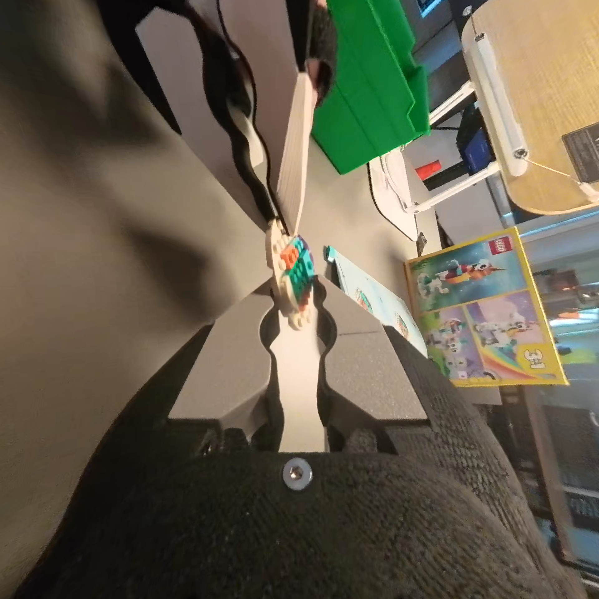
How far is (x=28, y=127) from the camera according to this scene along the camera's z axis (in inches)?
4.37

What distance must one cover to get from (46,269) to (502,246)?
427mm

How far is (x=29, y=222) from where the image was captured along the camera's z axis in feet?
0.342

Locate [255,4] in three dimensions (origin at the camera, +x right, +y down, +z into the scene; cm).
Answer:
(-1.6, -10.7, 9.1)

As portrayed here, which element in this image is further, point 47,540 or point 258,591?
point 47,540

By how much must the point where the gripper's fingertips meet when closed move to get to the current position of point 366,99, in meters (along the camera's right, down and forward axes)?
(0.065, -0.178, 0.087)

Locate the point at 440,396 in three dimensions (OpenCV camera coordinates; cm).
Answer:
(3.9, 2.7, 6.9)

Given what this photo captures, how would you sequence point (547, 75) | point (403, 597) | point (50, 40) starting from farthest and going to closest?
point (547, 75) > point (50, 40) > point (403, 597)

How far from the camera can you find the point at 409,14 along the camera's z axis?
1.881 m

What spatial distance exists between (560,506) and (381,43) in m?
2.641

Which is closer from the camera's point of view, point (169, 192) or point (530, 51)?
point (169, 192)

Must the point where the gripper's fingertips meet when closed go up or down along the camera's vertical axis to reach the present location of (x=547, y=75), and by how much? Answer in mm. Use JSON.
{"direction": "up", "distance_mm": 269}

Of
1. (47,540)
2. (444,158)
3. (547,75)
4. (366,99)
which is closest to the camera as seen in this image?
(47,540)

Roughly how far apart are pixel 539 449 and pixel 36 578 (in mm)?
2284

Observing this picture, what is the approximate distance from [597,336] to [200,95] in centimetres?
642.0

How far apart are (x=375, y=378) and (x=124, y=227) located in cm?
13.9

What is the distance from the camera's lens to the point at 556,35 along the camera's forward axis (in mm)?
319

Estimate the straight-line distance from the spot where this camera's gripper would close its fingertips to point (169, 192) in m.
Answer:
0.093

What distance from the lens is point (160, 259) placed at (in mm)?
139

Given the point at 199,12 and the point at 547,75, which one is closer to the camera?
the point at 199,12

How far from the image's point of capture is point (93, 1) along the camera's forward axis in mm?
145

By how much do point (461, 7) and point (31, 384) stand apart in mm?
1485

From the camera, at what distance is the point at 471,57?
358 millimetres

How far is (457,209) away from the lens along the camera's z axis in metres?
3.591

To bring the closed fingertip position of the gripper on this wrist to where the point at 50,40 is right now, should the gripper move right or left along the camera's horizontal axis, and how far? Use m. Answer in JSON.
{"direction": "left", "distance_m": 0.123}

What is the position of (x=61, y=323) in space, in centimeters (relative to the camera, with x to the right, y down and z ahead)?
(-9.9, 1.0, 10.4)

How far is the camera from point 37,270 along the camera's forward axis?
0.103m
